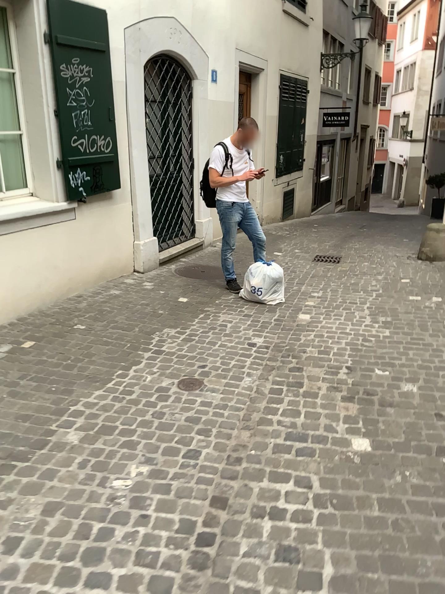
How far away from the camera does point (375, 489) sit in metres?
2.19

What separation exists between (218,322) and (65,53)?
2.72 meters

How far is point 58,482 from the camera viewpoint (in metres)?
2.25

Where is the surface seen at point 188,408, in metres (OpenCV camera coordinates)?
(-0.21, 0.66, 2.89)

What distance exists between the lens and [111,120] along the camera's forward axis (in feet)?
15.7

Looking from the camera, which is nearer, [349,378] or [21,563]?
[21,563]

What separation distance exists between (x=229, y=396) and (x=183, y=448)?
583 millimetres

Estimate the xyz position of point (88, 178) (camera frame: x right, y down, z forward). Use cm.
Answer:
(-129, -111, 472)

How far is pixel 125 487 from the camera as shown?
7.33 ft

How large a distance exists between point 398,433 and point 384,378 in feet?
2.18

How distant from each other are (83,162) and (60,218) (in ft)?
1.91

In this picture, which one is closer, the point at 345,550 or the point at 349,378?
the point at 345,550

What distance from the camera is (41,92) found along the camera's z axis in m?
4.20

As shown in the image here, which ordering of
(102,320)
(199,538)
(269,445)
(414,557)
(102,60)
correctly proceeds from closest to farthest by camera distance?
(414,557) → (199,538) → (269,445) → (102,320) → (102,60)

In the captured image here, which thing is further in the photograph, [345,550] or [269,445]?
[269,445]

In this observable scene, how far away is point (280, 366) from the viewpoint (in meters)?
3.44

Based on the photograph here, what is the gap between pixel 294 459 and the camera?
7.97ft

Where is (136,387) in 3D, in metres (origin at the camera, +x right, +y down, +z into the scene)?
(-0.55, 0.58, 3.12)

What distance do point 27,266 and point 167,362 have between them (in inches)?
65.8

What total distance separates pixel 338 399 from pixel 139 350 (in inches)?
59.0

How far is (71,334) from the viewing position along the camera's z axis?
392 cm

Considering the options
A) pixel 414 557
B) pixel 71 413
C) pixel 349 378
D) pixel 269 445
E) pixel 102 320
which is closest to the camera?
pixel 414 557

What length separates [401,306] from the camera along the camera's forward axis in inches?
182
